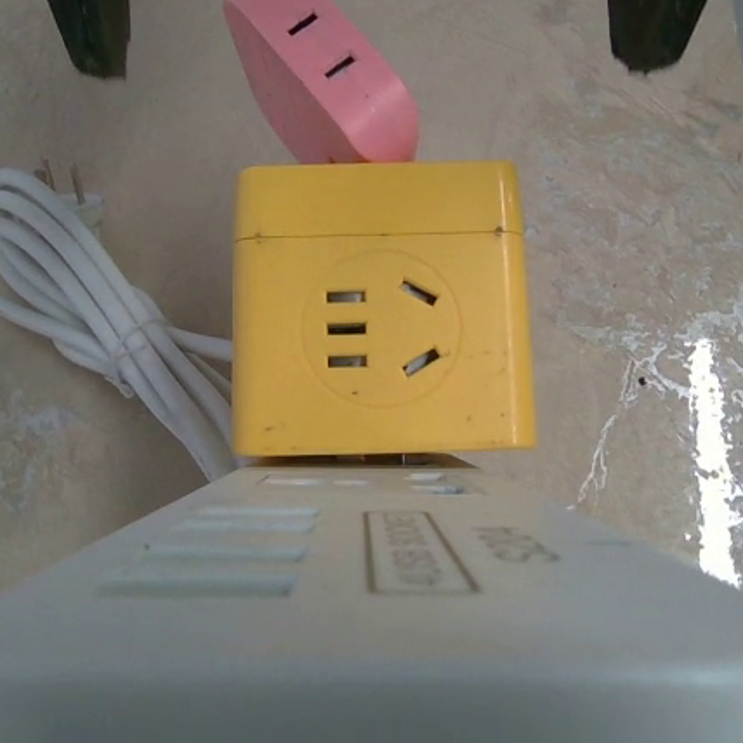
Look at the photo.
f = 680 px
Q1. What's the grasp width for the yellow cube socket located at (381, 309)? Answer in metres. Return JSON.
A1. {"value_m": 0.057}

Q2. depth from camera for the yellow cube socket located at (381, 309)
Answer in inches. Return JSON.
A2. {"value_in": 5.2}

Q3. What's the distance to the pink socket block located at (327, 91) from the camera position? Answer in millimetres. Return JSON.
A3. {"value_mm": 137}

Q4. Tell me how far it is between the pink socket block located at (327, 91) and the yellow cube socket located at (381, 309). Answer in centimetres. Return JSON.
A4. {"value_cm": 4.6}

